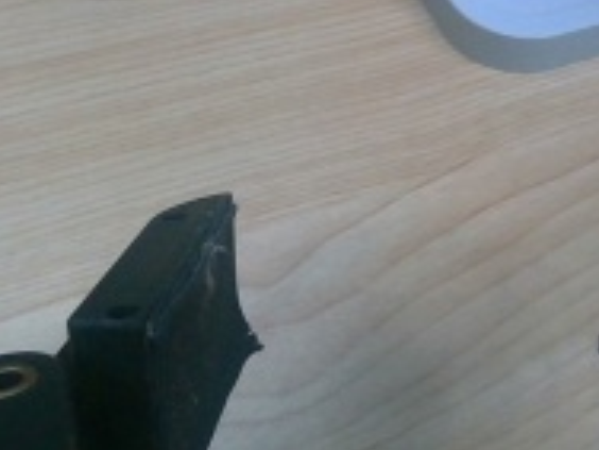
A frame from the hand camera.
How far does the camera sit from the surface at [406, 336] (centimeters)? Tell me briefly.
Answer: Maybe 14.5 centimeters.
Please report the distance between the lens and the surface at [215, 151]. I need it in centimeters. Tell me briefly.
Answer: The camera is 17.5 centimeters from the surface at [215, 151].
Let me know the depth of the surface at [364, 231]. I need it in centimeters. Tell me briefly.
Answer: Looks like 16.0 centimeters.
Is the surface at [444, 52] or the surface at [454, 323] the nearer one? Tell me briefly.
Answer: The closer one is the surface at [454, 323].
